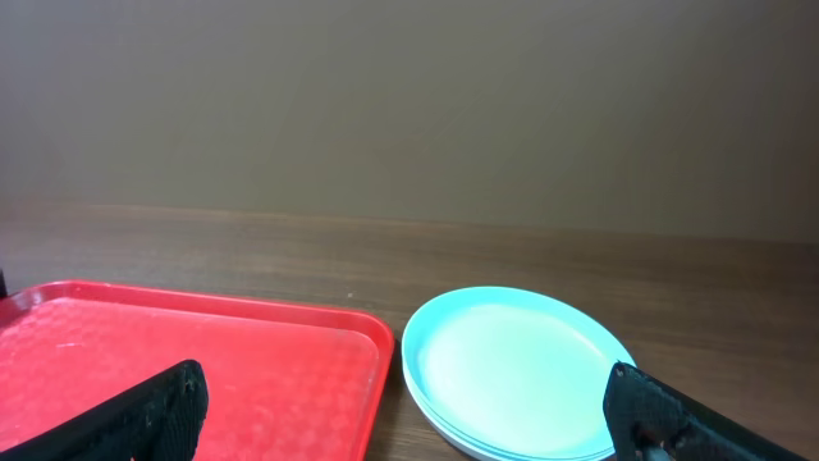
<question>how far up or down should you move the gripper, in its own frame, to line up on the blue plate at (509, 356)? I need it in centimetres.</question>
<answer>Down 17.7 cm</answer>
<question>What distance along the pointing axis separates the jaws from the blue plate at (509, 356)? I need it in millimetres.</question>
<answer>Approx. 208 mm</answer>
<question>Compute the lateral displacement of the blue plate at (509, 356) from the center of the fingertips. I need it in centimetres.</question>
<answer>Right 8.8 cm</answer>
